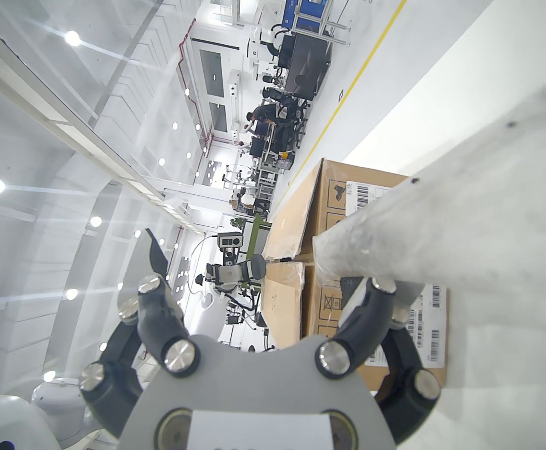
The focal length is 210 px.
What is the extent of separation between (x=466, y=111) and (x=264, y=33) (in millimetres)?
4377

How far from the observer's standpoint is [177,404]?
0.159ft

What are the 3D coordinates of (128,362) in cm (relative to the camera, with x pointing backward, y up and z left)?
(-6.8, -5.3, 5.0)

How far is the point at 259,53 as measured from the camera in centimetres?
364.9

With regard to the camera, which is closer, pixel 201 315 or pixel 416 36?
pixel 201 315

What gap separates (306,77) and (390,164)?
3.964m

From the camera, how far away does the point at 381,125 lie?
1.303ft

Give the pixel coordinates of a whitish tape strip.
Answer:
[426,222]

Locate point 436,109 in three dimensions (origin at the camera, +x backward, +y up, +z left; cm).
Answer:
(-26.4, 14.6, -23.3)

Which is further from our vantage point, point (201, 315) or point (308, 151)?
point (308, 151)

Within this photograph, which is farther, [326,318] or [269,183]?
[269,183]

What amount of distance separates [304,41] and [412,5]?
2.322 metres

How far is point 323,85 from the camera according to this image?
3.453m

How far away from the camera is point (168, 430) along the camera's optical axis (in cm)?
4.4

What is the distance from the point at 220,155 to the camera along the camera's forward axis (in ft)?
20.506

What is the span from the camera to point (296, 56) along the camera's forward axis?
3.324 m

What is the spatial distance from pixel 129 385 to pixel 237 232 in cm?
47.9

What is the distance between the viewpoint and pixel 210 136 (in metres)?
6.616
